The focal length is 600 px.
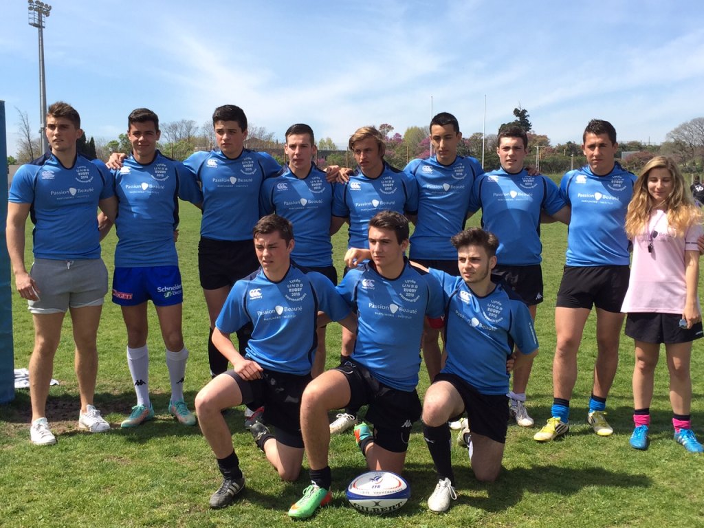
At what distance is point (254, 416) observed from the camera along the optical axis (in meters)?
4.75

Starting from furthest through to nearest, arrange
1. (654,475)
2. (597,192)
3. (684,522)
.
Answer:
(597,192)
(654,475)
(684,522)

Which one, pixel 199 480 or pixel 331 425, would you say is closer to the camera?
pixel 199 480

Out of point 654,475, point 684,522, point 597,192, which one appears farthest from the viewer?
point 597,192

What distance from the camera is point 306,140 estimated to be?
4695 mm

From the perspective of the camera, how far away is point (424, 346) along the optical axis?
482cm

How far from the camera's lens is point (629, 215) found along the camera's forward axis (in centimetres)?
434

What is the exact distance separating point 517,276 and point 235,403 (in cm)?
237

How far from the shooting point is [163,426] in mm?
4719

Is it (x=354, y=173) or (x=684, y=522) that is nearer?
(x=684, y=522)

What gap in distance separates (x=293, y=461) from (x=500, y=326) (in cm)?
154

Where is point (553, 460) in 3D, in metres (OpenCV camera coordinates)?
(1.38, 1.34, 4.12)

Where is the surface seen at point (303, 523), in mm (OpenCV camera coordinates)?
(-260, 1390, 3223)

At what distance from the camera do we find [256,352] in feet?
12.4

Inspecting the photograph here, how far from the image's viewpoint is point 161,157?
486cm

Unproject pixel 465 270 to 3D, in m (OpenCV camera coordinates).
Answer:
(0.69, 0.04, 3.70)

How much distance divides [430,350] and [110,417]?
2663 millimetres

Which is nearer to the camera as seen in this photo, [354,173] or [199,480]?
[199,480]

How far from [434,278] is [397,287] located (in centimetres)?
28

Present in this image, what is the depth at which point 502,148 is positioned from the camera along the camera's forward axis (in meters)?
4.71

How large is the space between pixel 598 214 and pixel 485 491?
2215mm

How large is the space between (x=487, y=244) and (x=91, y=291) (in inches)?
117

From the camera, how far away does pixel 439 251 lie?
184 inches
